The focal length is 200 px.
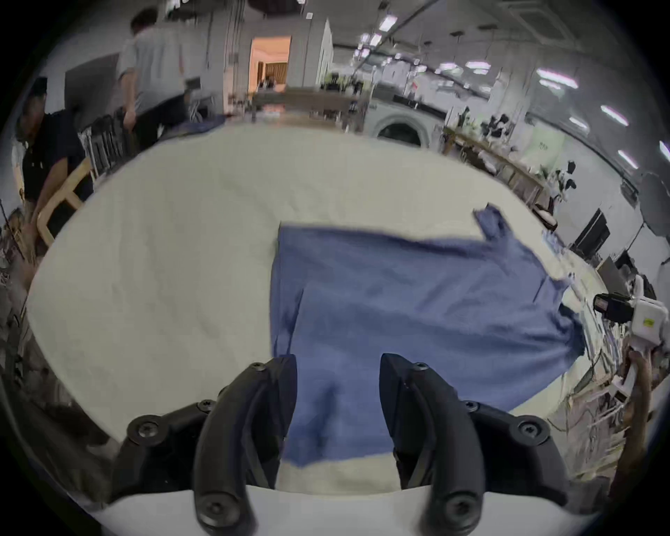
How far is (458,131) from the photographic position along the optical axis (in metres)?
1.077

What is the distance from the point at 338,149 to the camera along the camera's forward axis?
1.901 feet

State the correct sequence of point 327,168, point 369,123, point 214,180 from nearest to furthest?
point 214,180, point 327,168, point 369,123

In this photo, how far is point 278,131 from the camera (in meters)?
0.687

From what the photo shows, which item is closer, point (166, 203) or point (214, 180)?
point (166, 203)

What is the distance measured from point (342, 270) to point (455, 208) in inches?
15.73

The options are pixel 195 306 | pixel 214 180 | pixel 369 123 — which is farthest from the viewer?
pixel 369 123

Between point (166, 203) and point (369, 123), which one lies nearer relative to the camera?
point (166, 203)

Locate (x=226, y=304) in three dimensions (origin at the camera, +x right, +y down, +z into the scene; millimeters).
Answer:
(-119, 39, 195)

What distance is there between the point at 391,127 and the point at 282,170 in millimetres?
1193

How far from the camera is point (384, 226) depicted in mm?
326

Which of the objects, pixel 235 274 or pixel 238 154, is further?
pixel 238 154

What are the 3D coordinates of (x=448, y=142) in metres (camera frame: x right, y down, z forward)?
(0.902, -1.007, 1.213)

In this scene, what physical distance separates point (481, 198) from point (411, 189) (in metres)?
0.370

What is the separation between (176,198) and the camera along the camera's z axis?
0.979ft

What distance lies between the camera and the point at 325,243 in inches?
10.40

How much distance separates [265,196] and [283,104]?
1319 mm

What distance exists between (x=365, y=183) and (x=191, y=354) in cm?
45.0

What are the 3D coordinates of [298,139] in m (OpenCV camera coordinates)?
(-0.132, -0.468, 0.615)

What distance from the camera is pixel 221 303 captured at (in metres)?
0.195

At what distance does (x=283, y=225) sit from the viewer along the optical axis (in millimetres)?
281

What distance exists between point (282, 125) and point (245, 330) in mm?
983

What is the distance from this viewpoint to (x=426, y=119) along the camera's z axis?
1.051 meters
